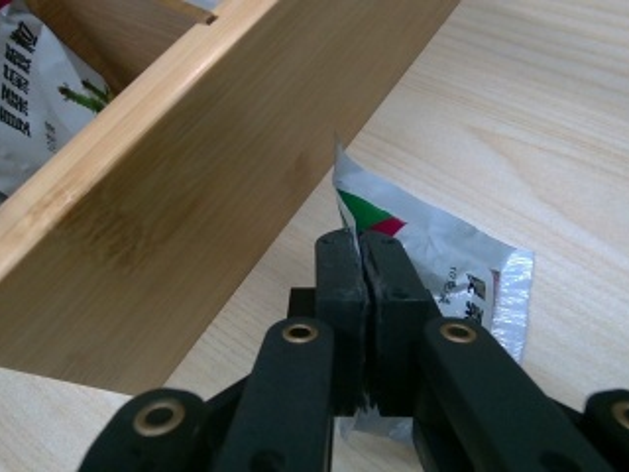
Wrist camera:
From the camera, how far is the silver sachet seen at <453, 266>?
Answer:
About 11.8cm
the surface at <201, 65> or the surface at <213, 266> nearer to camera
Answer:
The surface at <201, 65>
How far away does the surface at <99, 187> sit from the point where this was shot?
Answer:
About 7.9cm
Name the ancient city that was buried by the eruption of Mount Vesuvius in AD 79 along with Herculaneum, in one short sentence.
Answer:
The city was Pompeii.
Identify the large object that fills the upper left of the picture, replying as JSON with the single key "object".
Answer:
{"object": "wooden box"}
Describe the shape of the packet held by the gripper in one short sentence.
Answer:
The packet is roughly rectangular and flat.
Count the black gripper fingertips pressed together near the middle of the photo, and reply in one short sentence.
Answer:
There are two black gripper fingertips.
